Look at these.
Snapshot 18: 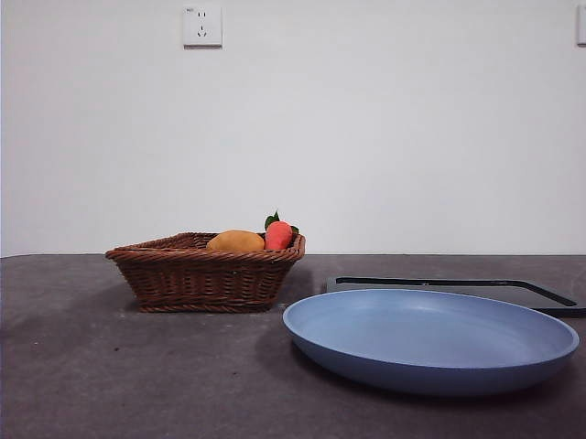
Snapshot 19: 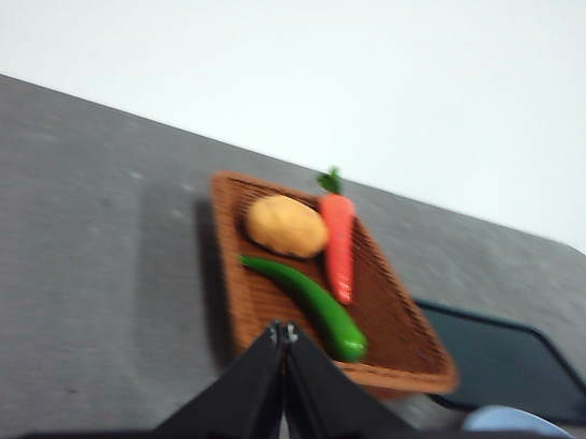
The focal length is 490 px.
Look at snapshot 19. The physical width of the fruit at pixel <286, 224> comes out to 62 millimeters.
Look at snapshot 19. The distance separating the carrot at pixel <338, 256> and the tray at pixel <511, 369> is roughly 246 millimeters.
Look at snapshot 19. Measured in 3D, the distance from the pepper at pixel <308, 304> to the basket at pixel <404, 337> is 94 millimeters.
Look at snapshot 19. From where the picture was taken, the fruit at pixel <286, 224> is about 512 millimeters away.
